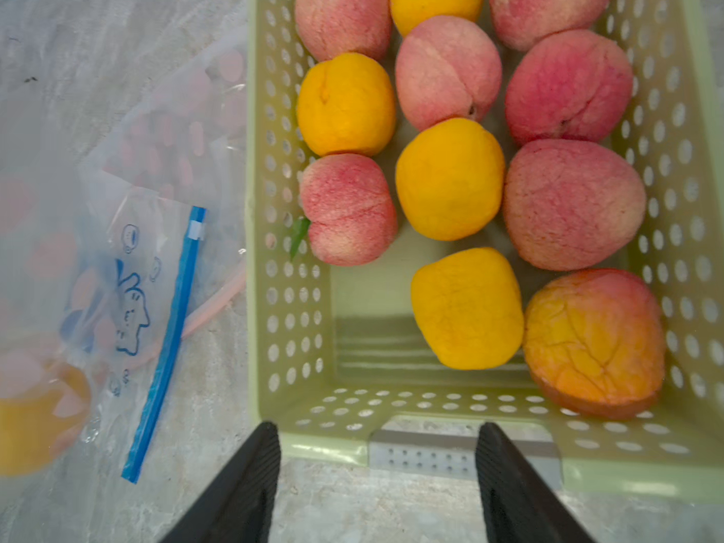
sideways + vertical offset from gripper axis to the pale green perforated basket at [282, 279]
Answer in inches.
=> 2.4 inches to the left, then 1.0 inches down
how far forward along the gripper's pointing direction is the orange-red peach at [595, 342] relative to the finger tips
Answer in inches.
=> 2.3 inches
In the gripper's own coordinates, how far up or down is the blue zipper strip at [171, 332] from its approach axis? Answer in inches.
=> 4.4 inches down
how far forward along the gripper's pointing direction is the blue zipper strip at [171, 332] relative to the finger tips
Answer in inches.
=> 6.9 inches
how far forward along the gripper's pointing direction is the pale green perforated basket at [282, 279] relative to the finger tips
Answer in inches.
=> 4.6 inches
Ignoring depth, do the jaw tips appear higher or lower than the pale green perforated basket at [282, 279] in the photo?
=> lower
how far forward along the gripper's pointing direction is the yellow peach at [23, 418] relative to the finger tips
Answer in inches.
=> 2.7 inches
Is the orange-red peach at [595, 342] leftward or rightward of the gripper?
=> right
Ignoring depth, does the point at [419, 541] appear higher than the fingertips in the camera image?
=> no
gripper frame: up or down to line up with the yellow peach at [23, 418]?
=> down
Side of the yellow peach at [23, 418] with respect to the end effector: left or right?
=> left
